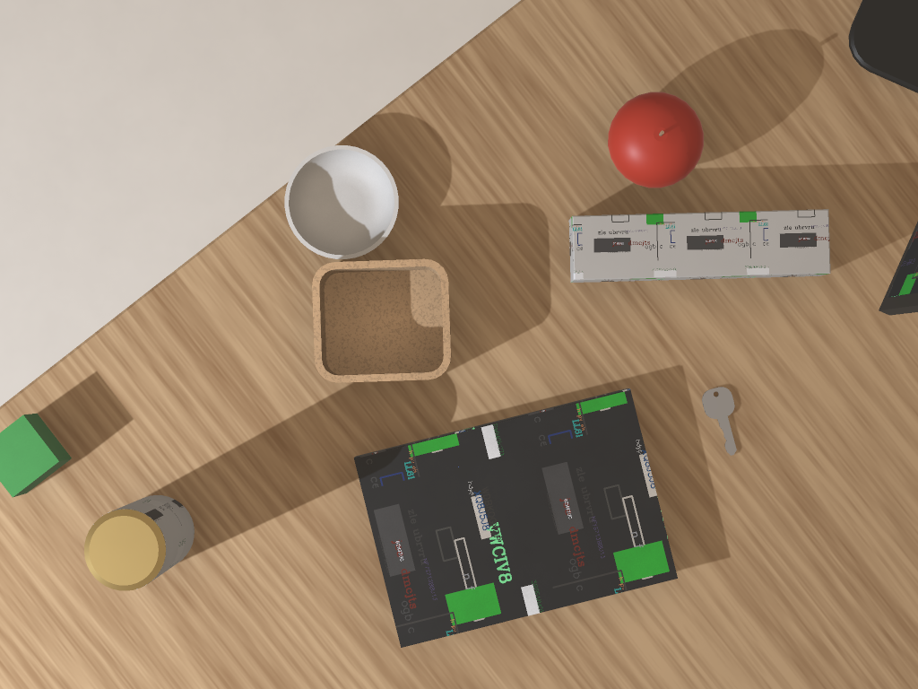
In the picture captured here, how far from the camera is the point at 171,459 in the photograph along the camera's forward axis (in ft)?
4.24

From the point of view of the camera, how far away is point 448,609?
126.8cm

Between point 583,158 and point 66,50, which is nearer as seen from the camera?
point 583,158

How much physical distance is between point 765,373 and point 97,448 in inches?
19.09

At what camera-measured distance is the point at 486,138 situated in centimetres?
129.6

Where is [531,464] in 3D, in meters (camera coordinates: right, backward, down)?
(0.051, -1.269, 0.085)

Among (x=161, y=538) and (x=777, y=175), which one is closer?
(x=161, y=538)

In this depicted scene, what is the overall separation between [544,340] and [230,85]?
938 millimetres

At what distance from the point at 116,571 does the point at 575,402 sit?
34.2 cm

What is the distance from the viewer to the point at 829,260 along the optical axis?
125.6 centimetres

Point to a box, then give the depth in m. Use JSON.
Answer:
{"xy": [699, 246], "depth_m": 1.256}

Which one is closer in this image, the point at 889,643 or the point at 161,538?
the point at 161,538

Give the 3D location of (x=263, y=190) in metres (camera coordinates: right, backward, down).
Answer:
(-0.231, -2.116, -0.182)

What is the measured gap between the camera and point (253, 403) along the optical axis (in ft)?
4.24

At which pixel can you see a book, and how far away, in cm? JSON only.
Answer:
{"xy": [515, 518], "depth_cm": 126.9}

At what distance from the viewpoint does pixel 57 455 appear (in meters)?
1.26

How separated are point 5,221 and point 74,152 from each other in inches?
4.53

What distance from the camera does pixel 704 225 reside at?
125.6 cm

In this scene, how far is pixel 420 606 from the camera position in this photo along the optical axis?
4.161ft
